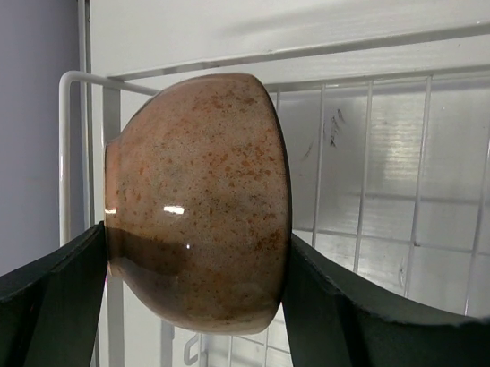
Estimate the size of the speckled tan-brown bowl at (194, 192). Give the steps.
Real size ≈ 9.8 cm
Edge pixels: (197, 77), (197, 331)
Size in pixels = 331 - 77 = 254 px
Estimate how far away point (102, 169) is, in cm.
37.1
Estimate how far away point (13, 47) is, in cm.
34.6
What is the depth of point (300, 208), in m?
0.260
